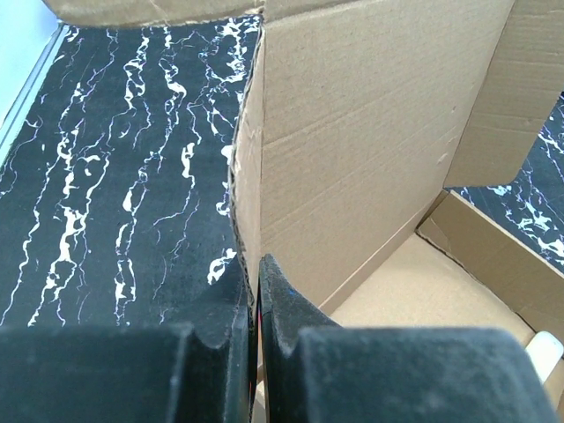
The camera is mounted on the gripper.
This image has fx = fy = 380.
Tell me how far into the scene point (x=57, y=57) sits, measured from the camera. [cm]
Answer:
51.4 cm
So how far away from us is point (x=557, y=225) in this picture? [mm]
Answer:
438 mm
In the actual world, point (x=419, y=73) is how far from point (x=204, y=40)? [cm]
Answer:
45.0 cm
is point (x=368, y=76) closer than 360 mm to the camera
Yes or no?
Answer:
yes
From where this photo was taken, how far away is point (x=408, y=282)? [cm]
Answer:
37.2 cm
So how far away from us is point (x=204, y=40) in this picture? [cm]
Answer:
56.6 cm
